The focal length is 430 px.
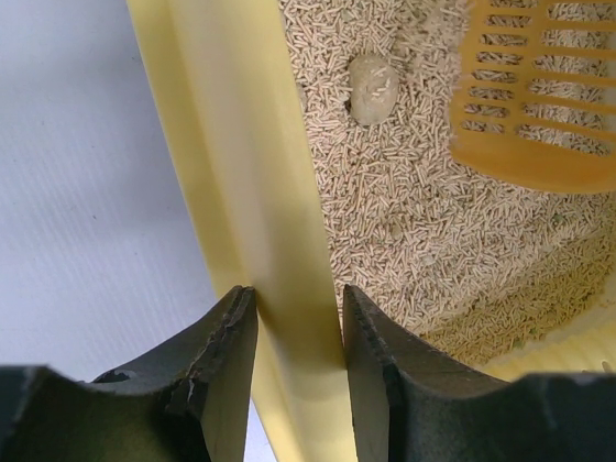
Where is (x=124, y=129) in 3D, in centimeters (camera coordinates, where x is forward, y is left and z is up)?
(21.5, 9.2, 5.1)

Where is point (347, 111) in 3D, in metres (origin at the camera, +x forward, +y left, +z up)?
(0.217, -0.019, 0.060)

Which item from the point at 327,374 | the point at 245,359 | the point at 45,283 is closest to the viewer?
the point at 245,359

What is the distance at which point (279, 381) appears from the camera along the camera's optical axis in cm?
15.0

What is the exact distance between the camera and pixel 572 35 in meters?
0.25

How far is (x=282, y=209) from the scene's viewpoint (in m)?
0.11

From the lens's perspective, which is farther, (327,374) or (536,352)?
(536,352)

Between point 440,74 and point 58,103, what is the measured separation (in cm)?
19.2

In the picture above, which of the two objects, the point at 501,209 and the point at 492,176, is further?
the point at 501,209

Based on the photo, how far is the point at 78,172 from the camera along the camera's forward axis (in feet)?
0.70

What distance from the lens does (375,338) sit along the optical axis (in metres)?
0.09

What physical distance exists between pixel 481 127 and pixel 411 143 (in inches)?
1.63

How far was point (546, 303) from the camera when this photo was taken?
272 millimetres

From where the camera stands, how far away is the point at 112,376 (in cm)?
7.0

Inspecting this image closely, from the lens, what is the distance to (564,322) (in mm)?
279

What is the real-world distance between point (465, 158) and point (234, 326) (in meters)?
0.17

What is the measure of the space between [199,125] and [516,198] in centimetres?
18.9

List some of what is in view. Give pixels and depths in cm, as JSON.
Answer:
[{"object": "table", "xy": [57, 138], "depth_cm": 20.9}, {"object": "litter box", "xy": [222, 138], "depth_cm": 12.5}, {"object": "slotted scoop", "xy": [563, 77], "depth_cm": 24.2}]
